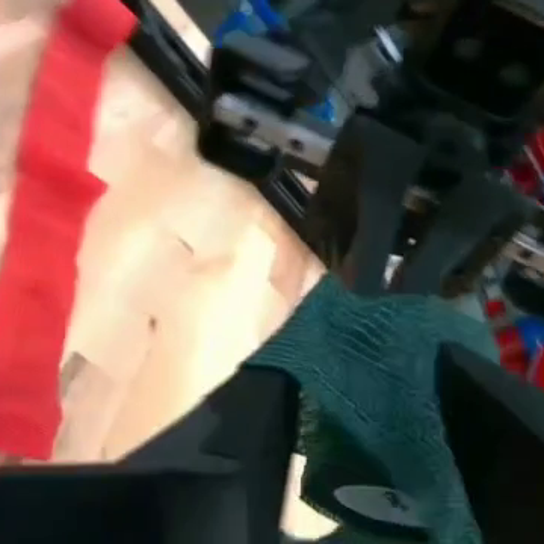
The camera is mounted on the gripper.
**Question:** Exercise: find the lateral displacement from the fingertips to the dark green textured fabric roll. Use m.
**Answer:** left: 0.004

